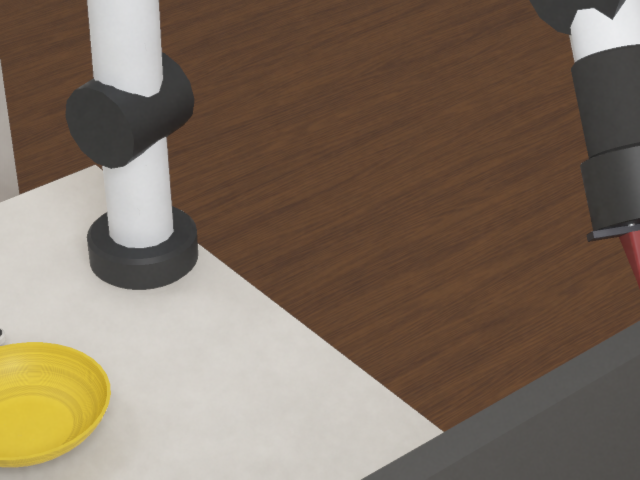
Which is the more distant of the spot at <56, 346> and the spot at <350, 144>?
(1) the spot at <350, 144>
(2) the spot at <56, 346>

1

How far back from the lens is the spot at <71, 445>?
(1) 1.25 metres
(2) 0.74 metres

1

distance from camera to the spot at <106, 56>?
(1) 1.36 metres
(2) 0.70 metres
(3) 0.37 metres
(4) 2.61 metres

1

